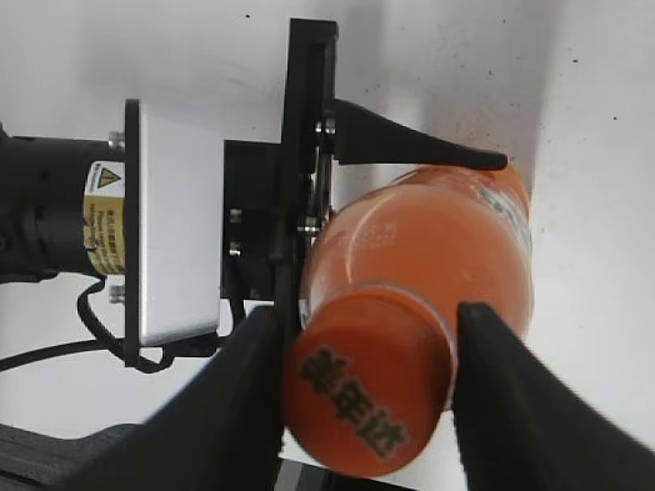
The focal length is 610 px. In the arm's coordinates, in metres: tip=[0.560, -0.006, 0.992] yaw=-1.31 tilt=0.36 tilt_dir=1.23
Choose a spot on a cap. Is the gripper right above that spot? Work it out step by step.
Cap: pixel (365, 387)
Spot straight below the gripper: (373, 349)
Error right in the image ≈ 0.005 m
Error up in the image ≈ 0.002 m
Image right, in the arm's axes = (cos(yaw), sin(yaw)) = (cos(-1.31), sin(-1.31)) = (0.258, -0.966)
Image up, in the arm's axes = (-sin(yaw), cos(yaw)) = (0.966, 0.258)
Move = error right · image right + error up · image up = 0.005 · (0.258, -0.966) + 0.002 · (0.966, 0.258) = (0.003, -0.004) m
Goal = tip + move = (0.560, -0.006) + (0.003, -0.004) = (0.563, -0.010) m
Length of the move = √(0.003² + (-0.004)²) = 0.005 m
Lined up (within 0.02 m)? 0.005 < 0.02, so yes
